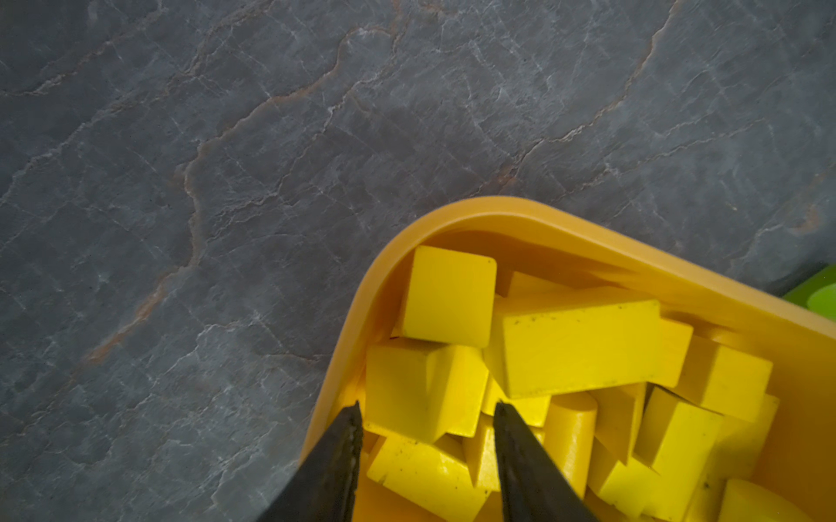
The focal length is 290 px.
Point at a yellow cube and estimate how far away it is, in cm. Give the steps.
Location: (724, 377)
Endpoints: (712, 410), (734, 349)
Size in the image = sqrt((734 - 712)^2 + (410 - 349)^2) = 65 px
True size ≈ 2.9 cm
Distance from the camera = focal length * true size / size in the image = 290 * 2.9 / 65 = 12.9 cm
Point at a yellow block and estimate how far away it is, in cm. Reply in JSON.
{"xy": [579, 339], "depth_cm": 10.2}
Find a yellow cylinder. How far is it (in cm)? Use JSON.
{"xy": [573, 408], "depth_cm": 13.4}
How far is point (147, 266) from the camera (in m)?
0.152
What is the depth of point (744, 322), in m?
0.123
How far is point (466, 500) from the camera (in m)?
0.147
